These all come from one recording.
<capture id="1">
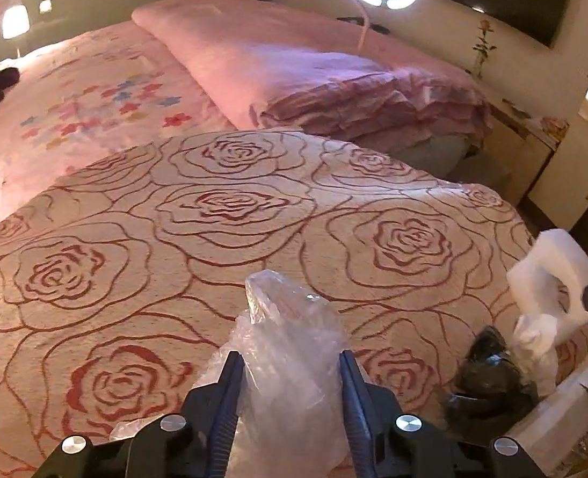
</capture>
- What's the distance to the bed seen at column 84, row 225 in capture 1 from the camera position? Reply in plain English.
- Judging by eye, the bed seen at column 84, row 225 in capture 1 is 22.3 cm from the camera.
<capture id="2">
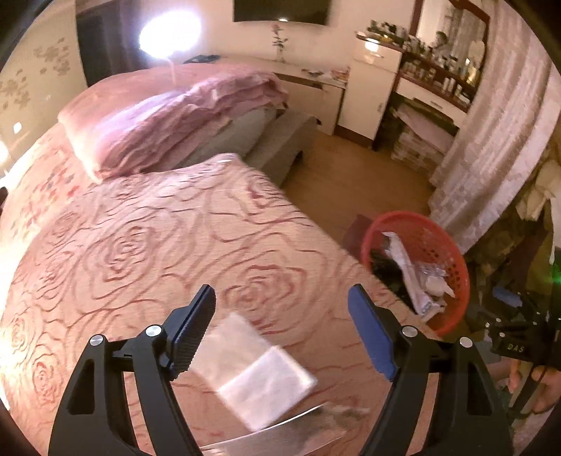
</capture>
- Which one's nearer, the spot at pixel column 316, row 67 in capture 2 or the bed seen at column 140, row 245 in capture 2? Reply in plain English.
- For the spot at pixel column 316, row 67 in capture 2 versus the bed seen at column 140, row 245 in capture 2, closer to the camera is the bed seen at column 140, row 245 in capture 2.
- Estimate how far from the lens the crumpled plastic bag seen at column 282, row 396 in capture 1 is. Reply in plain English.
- The photo places the crumpled plastic bag seen at column 282, row 396 in capture 1 at a depth of 10.0 cm.
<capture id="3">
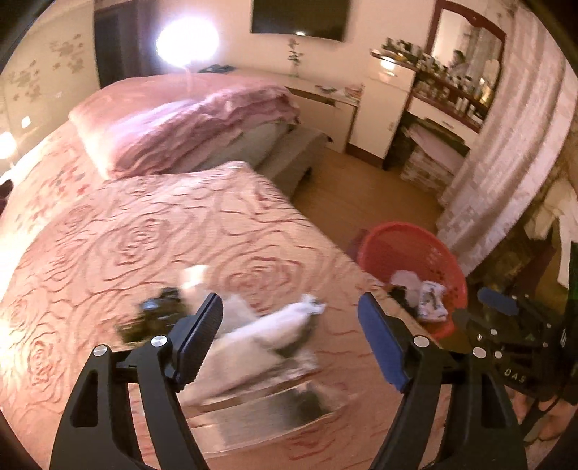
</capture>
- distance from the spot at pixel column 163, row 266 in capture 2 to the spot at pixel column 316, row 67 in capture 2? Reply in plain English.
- Measured in 3D, the distance from the spot at pixel column 163, row 266 in capture 2 to the spot at pixel column 316, row 67 in capture 2 is 188.5 cm.
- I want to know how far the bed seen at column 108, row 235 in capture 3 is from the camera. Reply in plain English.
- Along the camera's viewing axis, the bed seen at column 108, row 235 in capture 3 is 22.0 cm out.
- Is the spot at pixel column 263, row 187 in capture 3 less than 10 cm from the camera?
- nope
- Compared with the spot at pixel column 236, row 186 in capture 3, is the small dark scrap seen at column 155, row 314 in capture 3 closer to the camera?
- yep
